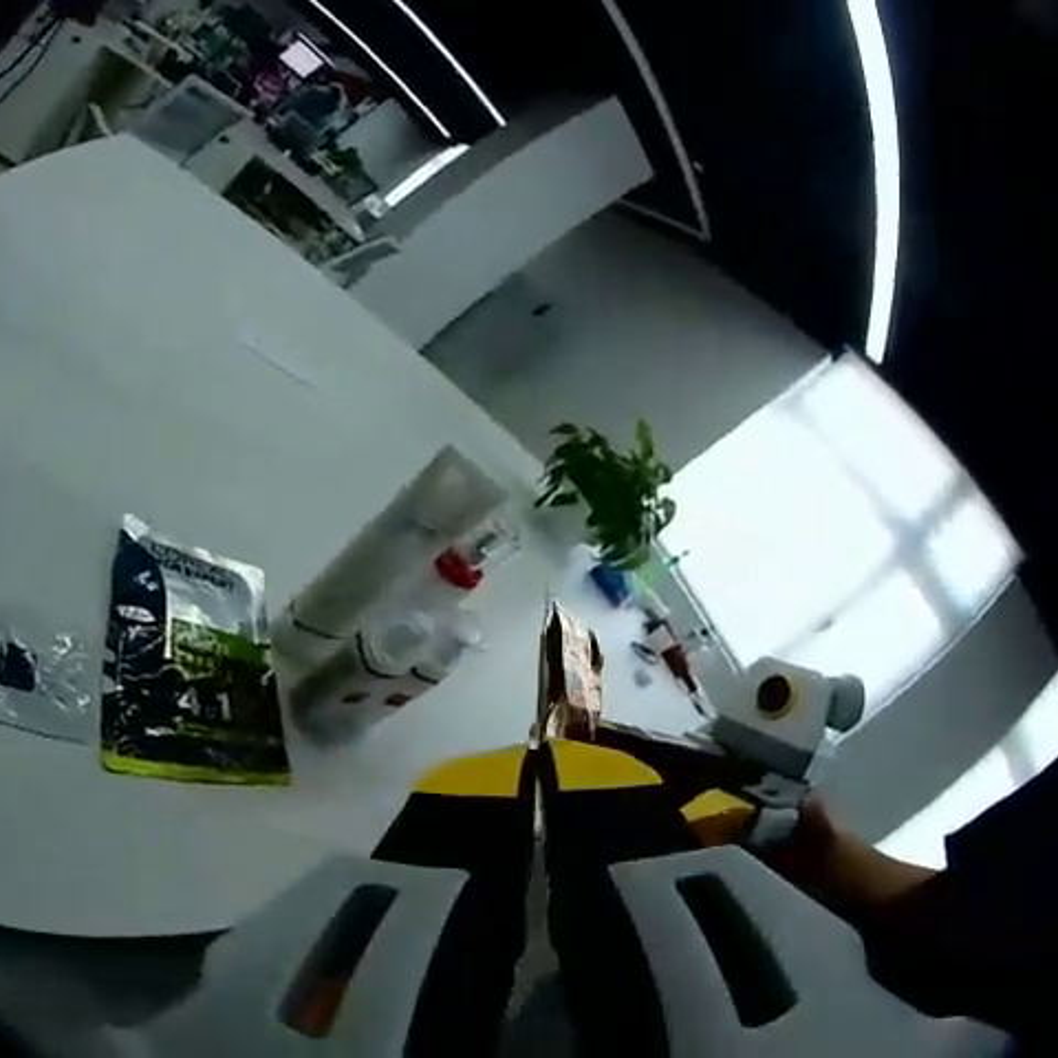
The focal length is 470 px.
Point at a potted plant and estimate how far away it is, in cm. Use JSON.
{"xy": [605, 481], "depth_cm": 107.6}
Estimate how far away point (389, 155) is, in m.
4.228
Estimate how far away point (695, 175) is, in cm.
227.3
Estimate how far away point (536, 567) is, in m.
0.910
